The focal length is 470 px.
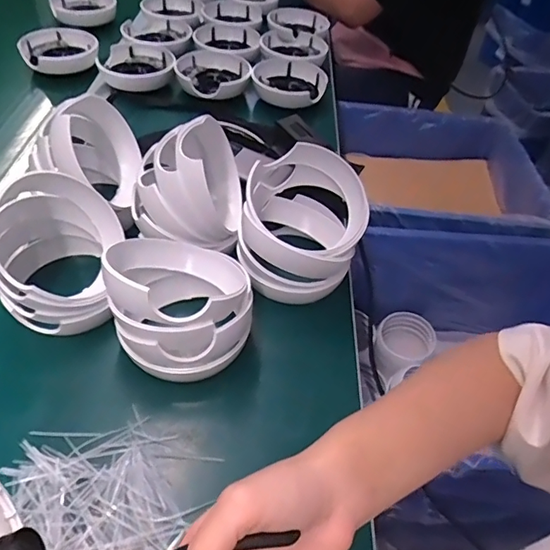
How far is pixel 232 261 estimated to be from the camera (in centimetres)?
43.6

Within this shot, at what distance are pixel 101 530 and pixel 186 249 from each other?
231 mm

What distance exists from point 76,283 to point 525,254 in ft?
2.520

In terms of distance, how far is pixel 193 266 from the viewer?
0.438 meters

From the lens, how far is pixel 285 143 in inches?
23.37

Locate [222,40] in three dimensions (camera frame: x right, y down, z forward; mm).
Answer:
(-96, -427, 866)

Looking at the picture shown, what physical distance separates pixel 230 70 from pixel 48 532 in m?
0.685

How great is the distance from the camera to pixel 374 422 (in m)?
0.272

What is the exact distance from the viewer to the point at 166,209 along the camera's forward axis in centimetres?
44.5

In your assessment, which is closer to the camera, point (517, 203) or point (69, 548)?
point (69, 548)

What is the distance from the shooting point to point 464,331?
101.5 cm

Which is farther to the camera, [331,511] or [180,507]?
[180,507]

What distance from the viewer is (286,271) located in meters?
0.437

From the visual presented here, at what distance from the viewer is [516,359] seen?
0.314 metres

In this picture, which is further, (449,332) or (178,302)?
(449,332)

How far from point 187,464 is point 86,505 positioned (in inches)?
2.93

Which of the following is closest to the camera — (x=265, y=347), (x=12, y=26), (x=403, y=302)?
(x=265, y=347)

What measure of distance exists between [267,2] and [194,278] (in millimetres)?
823

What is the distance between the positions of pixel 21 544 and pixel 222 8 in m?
1.045

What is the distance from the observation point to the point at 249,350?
0.437m

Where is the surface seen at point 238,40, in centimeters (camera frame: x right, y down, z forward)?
(-6.6, -42.8, 86.6)

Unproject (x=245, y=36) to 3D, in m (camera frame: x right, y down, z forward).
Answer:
(-0.054, -0.432, 0.860)

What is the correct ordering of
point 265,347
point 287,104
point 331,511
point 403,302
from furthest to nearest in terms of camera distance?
point 403,302
point 287,104
point 265,347
point 331,511
